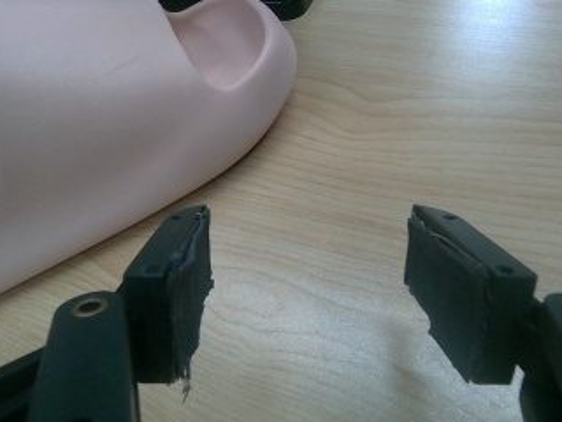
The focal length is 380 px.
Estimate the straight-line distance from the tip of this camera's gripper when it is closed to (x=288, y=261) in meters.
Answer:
0.043

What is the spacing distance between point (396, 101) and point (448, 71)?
36 mm

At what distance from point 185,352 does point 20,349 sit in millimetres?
111

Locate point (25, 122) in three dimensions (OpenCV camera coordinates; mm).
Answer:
(-86, -30, 127)

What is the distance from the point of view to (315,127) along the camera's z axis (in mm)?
196

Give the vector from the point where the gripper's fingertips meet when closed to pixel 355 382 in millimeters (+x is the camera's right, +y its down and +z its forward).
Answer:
(17, 49, 11)

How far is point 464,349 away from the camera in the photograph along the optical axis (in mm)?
75

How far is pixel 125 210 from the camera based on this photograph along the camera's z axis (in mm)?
164

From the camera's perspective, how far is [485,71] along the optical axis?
0.202 m

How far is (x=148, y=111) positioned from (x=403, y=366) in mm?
129

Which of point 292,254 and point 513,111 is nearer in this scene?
point 292,254

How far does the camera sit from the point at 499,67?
7.96 inches

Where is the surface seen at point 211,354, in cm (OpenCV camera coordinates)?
(-2.5, 5.1, 13.5)

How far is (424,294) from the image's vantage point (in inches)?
3.56

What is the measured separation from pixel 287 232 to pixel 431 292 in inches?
3.19

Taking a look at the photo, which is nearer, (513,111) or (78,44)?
(78,44)

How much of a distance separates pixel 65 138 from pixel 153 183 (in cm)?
3.9

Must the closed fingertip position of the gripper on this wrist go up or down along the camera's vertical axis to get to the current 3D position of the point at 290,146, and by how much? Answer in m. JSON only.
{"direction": "up", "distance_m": 0.038}

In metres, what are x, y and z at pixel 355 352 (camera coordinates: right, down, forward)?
(0.025, 0.048, 0.129)

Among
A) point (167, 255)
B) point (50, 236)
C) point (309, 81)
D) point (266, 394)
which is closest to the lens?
point (167, 255)

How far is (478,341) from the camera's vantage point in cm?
7.2

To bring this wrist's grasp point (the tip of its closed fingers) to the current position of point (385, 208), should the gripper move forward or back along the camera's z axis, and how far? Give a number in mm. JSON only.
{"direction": "forward", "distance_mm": 49}

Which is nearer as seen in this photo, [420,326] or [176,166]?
[420,326]

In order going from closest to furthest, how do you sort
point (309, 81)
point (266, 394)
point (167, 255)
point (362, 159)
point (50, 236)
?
point (167, 255) → point (266, 394) → point (50, 236) → point (362, 159) → point (309, 81)

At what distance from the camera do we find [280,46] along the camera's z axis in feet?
0.597

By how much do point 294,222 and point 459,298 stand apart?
0.094 metres

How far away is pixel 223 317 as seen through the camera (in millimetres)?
143
